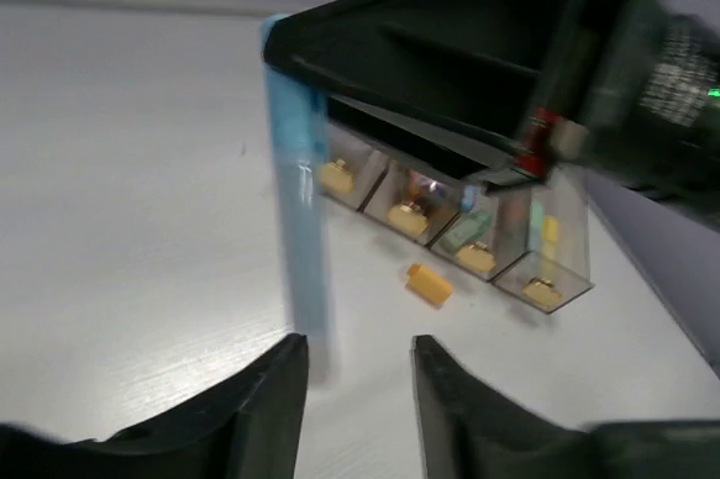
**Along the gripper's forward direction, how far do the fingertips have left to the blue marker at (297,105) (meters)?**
0.058m

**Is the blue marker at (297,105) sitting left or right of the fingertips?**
Left

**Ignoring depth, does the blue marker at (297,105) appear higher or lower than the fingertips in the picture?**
Higher

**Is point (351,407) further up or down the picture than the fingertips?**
Down

